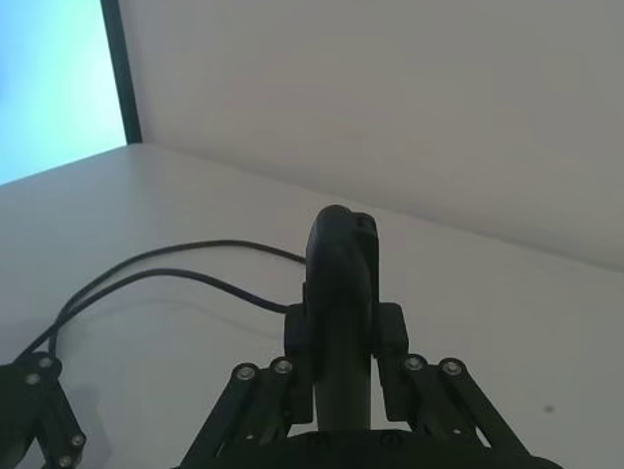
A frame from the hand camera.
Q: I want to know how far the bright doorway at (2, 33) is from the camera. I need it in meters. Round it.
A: approximately 1.05 m
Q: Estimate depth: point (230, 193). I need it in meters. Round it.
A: approximately 0.60 m
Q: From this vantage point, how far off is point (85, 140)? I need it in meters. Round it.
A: approximately 1.04 m
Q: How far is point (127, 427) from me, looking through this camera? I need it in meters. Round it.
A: approximately 0.34 m
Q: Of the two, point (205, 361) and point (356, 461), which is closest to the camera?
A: point (356, 461)
